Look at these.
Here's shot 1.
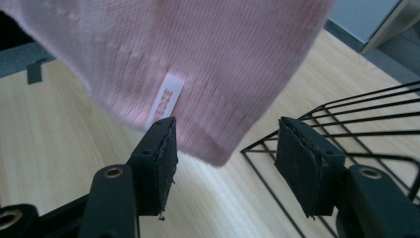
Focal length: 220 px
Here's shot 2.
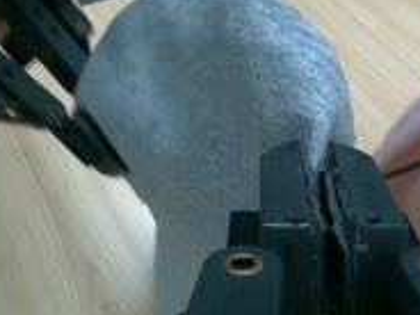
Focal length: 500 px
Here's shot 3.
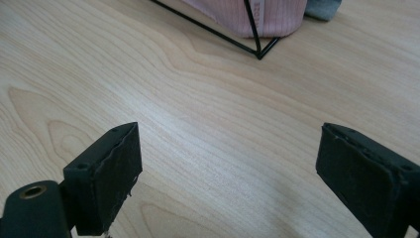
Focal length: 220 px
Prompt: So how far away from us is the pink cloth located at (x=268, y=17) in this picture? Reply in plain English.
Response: The camera is 0.168 metres from the pink cloth located at (x=268, y=17).

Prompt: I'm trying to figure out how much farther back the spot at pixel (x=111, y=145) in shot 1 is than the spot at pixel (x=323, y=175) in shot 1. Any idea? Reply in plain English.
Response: I'd say 0.225 metres.

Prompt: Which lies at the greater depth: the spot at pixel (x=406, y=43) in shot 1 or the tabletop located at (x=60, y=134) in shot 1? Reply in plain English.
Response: I'd go with the spot at pixel (x=406, y=43) in shot 1.

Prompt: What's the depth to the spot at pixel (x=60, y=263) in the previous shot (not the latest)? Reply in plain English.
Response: Roughly 0.342 metres from the viewpoint.

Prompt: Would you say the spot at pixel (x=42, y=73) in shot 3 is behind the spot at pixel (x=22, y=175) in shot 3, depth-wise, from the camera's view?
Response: Yes

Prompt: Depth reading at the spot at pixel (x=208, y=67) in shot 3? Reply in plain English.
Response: It's about 0.176 metres away.

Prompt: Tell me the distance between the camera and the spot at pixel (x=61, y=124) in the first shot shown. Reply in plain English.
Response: Somewhere near 0.310 metres.

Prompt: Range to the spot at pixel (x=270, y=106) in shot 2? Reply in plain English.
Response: 0.107 metres, roughly.

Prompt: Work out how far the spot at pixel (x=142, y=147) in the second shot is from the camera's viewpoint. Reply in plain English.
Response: About 0.182 metres.

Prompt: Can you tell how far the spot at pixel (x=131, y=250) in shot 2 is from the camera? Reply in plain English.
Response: It's 0.347 metres away.

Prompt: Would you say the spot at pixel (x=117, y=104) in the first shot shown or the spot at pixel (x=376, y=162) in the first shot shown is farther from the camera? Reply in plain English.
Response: Farther: the spot at pixel (x=376, y=162) in the first shot shown

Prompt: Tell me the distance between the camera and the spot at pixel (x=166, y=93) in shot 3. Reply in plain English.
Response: Looks like 0.166 metres.

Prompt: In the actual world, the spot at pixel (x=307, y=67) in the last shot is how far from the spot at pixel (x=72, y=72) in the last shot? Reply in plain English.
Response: About 0.194 metres, straight-line.

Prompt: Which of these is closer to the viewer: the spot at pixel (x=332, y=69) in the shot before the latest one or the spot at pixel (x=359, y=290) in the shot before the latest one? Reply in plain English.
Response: It looks like the spot at pixel (x=359, y=290) in the shot before the latest one is nearer.

